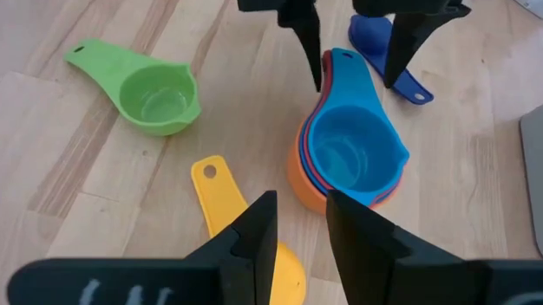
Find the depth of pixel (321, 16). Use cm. 32.2 centimetres
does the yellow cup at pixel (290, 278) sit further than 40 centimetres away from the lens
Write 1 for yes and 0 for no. 0
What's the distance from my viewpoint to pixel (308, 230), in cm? 23.1 centimetres
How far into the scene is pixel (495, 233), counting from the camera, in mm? 267 millimetres
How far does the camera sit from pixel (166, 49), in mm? 265 millimetres
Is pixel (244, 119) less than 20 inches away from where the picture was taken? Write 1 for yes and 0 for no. 1
